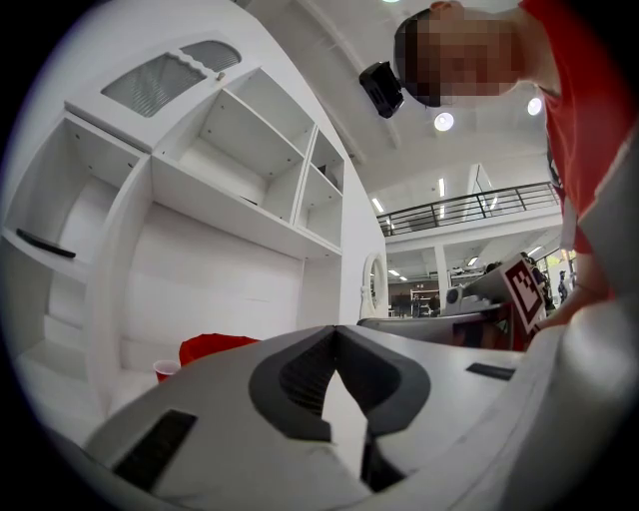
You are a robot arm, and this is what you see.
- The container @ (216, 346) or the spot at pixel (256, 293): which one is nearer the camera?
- the container @ (216, 346)
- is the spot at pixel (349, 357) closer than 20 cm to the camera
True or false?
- true
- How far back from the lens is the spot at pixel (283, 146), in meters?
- around 0.470 m
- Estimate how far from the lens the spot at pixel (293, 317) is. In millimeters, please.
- around 694 mm
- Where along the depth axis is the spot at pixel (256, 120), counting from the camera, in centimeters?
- around 36.4 cm
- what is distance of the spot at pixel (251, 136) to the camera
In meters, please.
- around 0.418 m
